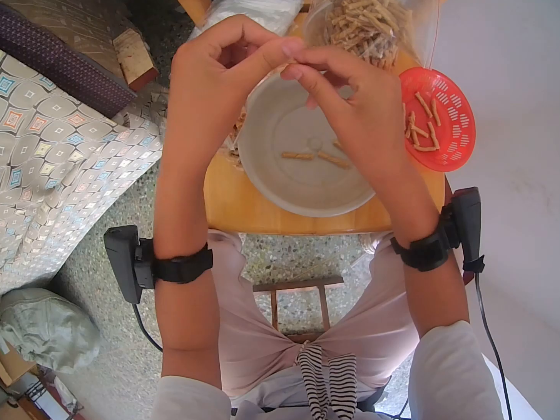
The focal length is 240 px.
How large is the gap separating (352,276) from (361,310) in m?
0.439

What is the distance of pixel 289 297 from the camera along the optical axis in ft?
2.667

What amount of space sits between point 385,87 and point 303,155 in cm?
20.0

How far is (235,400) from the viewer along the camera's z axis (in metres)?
0.353

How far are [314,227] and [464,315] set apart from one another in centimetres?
24.5

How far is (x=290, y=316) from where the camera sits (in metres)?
0.821

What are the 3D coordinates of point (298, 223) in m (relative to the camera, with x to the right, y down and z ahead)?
(0.027, 0.020, 0.346)

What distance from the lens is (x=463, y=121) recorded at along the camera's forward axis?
287mm

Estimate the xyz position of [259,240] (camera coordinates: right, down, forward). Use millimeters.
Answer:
(-69, 103, 796)

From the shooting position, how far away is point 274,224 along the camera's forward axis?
348 mm

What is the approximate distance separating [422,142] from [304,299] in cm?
66.8

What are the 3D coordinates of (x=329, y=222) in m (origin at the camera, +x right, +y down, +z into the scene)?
(0.073, 0.019, 0.343)

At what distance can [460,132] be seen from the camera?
0.295 metres

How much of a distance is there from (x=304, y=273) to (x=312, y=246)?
10.1 cm

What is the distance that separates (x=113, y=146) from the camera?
17.81 inches

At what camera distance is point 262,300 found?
81.4cm

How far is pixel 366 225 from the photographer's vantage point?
1.124ft
